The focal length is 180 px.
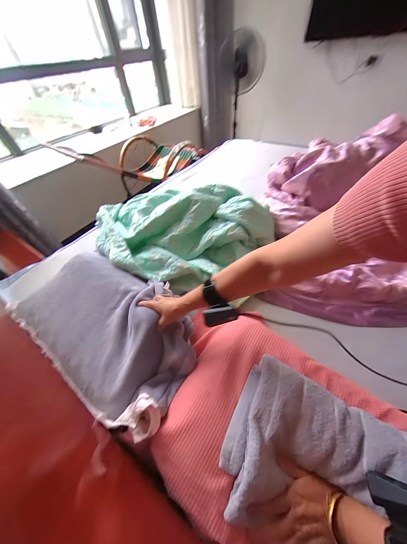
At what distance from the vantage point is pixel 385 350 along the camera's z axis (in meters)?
0.532

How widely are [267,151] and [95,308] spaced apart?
1.657 metres

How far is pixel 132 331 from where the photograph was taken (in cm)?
44.4

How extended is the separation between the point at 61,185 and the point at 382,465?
6.943 feet

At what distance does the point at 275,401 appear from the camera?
0.328 metres

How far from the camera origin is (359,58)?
1.453 m

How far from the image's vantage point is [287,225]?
2.301ft

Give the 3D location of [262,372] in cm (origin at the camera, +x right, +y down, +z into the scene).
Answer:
(11.9, 20.1, 36.4)

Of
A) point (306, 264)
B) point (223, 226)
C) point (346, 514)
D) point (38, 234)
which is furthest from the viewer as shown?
point (38, 234)

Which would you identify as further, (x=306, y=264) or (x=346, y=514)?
(x=346, y=514)

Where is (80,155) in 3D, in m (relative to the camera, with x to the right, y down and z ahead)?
(-0.638, -0.601, 0.944)

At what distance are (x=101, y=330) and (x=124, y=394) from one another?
17.1 centimetres

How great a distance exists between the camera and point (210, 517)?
28.8cm

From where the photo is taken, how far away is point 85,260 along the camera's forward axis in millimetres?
651

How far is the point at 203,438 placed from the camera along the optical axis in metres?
0.333

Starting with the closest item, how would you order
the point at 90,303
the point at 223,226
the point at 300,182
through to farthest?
1. the point at 90,303
2. the point at 223,226
3. the point at 300,182

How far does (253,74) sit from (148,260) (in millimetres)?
1832

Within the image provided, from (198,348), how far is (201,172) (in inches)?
47.07

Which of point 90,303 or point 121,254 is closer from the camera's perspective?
point 90,303

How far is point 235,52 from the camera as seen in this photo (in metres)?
1.524

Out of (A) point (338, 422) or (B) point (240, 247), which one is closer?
(A) point (338, 422)

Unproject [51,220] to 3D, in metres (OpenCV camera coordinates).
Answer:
(-1.332, -0.455, 1.597)

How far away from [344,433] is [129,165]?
2006mm
